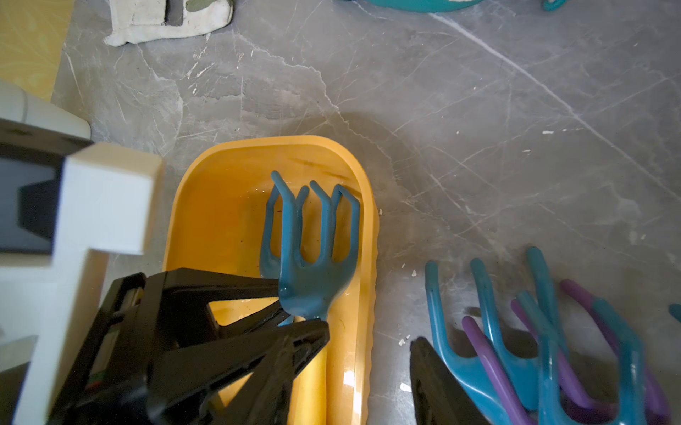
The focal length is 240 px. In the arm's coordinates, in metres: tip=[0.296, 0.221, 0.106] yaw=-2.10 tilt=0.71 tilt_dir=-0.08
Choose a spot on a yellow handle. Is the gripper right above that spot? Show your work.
Yellow handle: at (308, 394)
Where the gripper would land: (369, 326)
Error right in the image ≈ -0.061 m
Error up in the image ≈ -0.064 m
Image right, in the arm's axes = (cos(yaw), sin(yaw)) = (cos(-2.10), sin(-2.10)) = (-0.505, -0.863)
Image up, in the arm's axes = (-sin(yaw), cos(yaw)) = (0.863, -0.505)
Move = error right * image right + error up * image up = -0.061 * (-0.505, -0.863) + (-0.064) * (0.863, -0.505) = (-0.024, 0.085) m
New position = tip + move = (0.296, 0.221) + (-0.024, 0.085) = (0.272, 0.306) m
Length of the move = sqrt((-0.024)^2 + 0.085^2) = 0.088 m
Lined up (within 0.02 m)? 0.088 >= 0.02, so no
